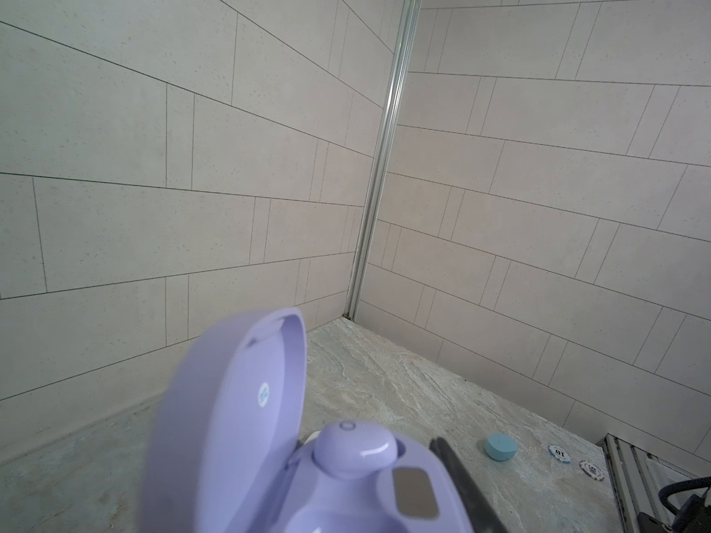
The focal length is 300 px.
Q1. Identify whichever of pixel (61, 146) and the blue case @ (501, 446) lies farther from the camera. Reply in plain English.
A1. The blue case @ (501, 446) is further away.

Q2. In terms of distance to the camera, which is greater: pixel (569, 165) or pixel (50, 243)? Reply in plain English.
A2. Pixel (569, 165) is the farther one.

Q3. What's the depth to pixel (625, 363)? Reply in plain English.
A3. The camera is 62.4 centimeters from pixel (625, 363).

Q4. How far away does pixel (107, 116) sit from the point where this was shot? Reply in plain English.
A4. I'd estimate 38.8 centimeters.

